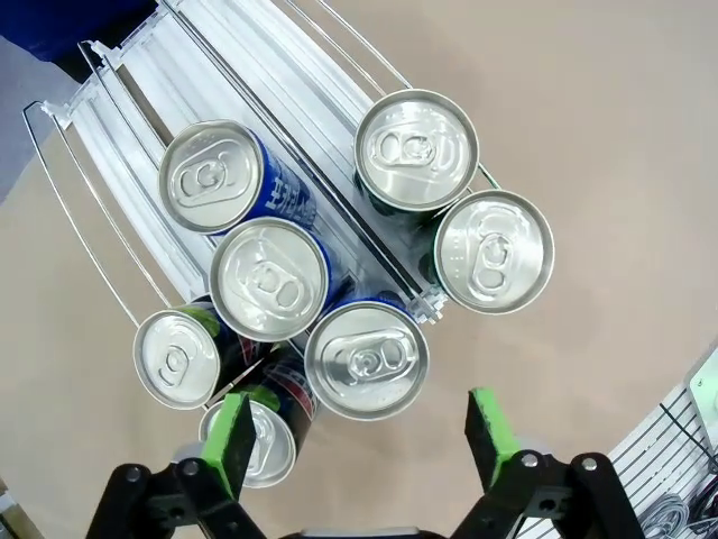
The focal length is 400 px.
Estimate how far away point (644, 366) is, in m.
0.298
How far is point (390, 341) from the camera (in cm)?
16.3
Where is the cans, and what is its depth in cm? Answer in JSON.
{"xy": [270, 280], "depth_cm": 16.5}
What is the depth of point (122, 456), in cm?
32.6
